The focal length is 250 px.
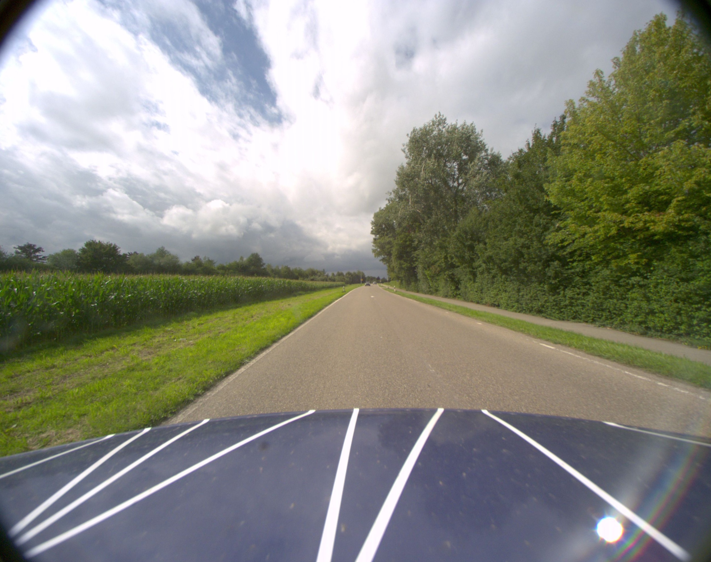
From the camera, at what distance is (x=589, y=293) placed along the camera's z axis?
35.8ft

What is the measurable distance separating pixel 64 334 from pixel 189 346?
170 inches

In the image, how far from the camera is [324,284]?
54902 mm

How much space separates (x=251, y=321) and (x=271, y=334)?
3620 mm

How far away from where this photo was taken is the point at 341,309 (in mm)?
14651

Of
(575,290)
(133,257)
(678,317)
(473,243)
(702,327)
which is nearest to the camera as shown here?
(702,327)

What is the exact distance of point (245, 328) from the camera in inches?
370

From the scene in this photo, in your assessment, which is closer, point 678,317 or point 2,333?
point 2,333

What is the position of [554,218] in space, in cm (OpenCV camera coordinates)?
(1033, -341, 1303)

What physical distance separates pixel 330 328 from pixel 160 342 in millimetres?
5183

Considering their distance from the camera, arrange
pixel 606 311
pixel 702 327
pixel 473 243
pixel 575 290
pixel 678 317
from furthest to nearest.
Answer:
pixel 473 243, pixel 575 290, pixel 606 311, pixel 678 317, pixel 702 327

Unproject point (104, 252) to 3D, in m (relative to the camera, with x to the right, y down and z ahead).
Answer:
(-59.91, -7.42, 59.21)

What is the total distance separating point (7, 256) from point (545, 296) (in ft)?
281

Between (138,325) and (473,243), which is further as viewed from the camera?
(473,243)

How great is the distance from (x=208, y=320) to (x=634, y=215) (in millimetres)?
16723

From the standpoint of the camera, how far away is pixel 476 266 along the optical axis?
19.0m

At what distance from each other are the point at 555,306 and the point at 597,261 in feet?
9.11

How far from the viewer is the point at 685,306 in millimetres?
7397

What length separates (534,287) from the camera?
1340cm

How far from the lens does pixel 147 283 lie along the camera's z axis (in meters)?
10.5

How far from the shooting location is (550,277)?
1209 centimetres

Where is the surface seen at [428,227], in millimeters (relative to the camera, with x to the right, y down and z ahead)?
(8939, -7087, 31222)

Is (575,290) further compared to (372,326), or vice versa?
(575,290)
